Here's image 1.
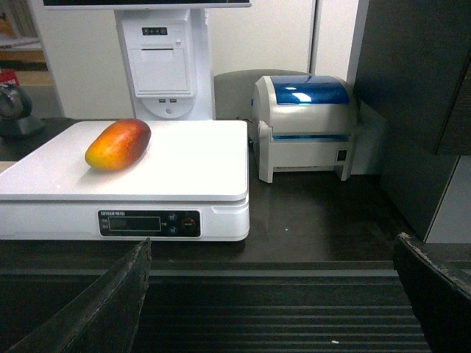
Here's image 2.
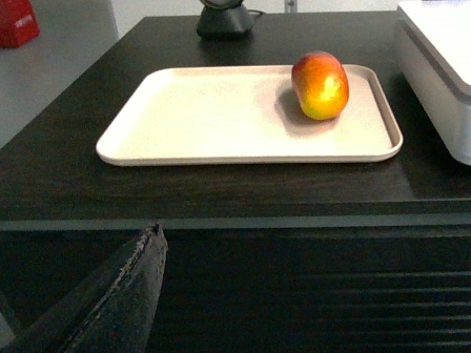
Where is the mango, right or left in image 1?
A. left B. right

A

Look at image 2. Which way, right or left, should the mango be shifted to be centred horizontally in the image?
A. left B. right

A

